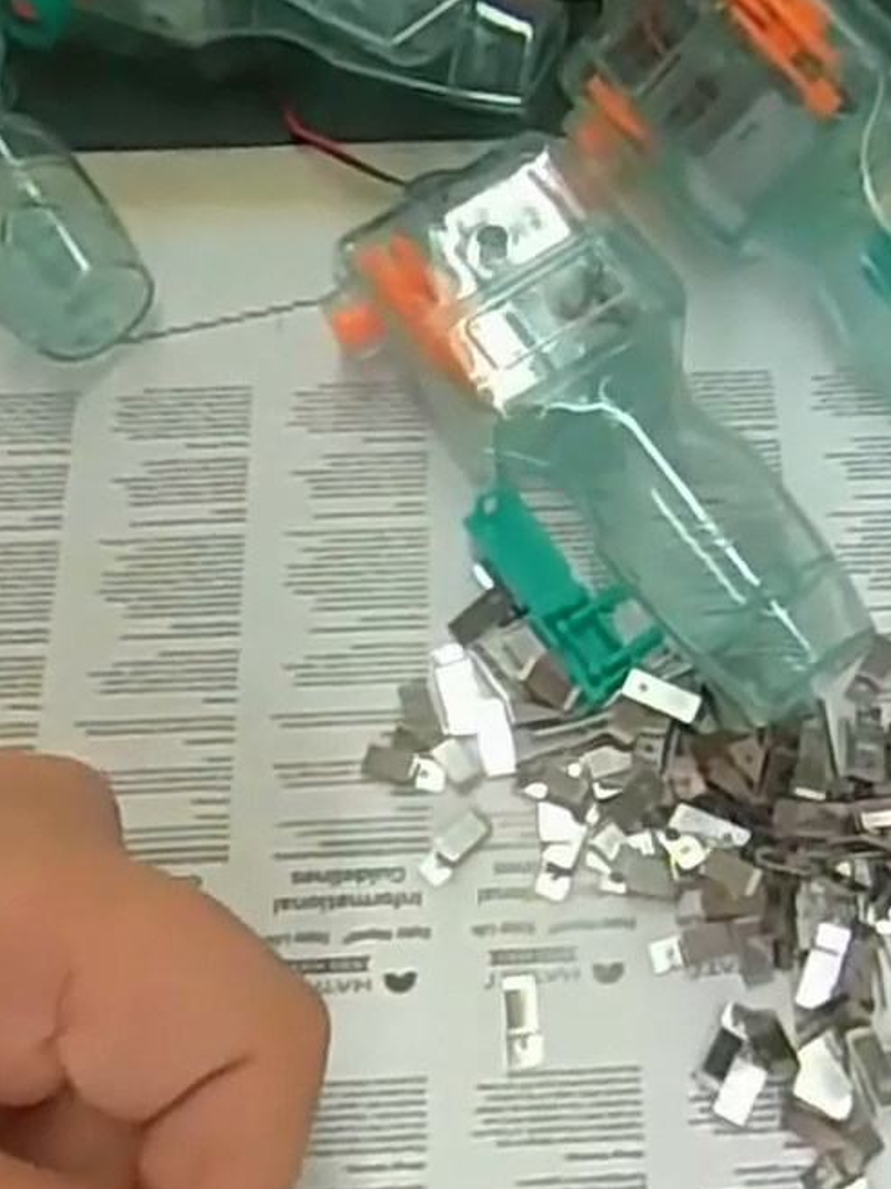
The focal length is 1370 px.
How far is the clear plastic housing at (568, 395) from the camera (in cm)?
25.5
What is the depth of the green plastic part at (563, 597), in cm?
25.2
